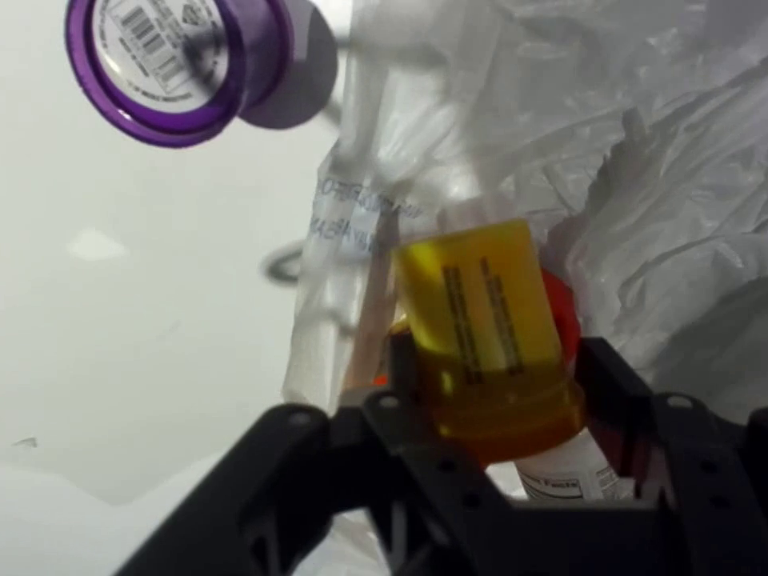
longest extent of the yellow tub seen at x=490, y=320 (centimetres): 6.0
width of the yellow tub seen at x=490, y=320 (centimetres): 3.7
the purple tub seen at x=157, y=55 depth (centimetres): 14.9
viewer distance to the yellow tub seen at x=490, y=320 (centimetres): 15.0
